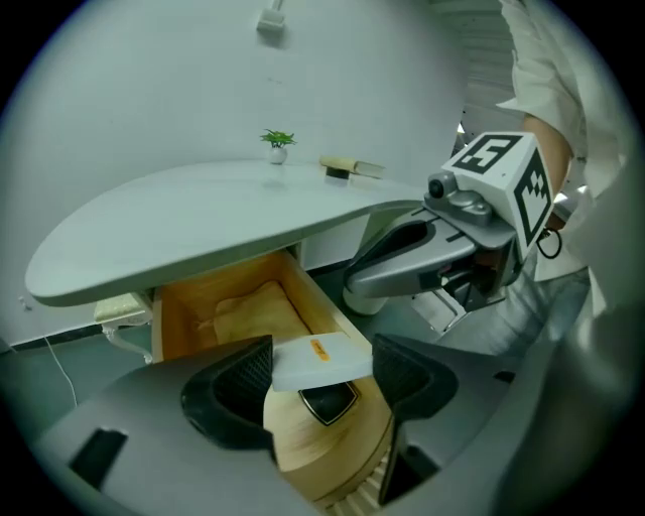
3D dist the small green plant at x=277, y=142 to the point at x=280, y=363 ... 47.3 centimeters
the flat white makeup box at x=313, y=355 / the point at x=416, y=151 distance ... 144.4 centimeters
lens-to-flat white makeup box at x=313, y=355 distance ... 8.9 centimeters
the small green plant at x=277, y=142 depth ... 34.2 centimeters
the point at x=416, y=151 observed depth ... 92.0 centimeters
